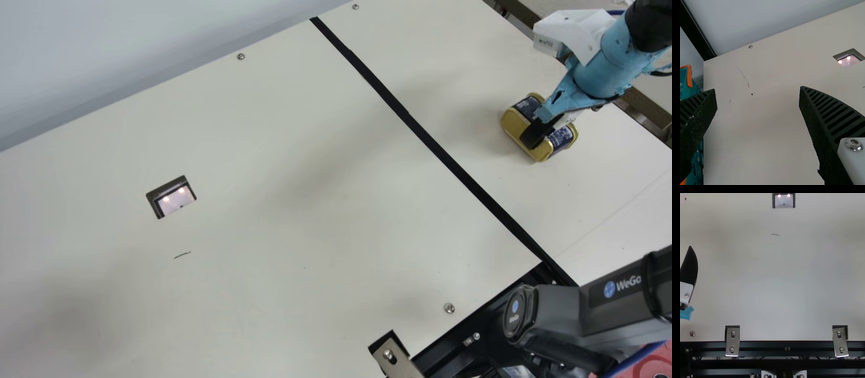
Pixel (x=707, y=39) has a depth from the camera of 494 mm.
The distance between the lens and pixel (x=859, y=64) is 361 mm.
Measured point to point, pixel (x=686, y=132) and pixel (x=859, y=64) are 389 mm apart.
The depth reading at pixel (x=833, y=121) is 88 mm.
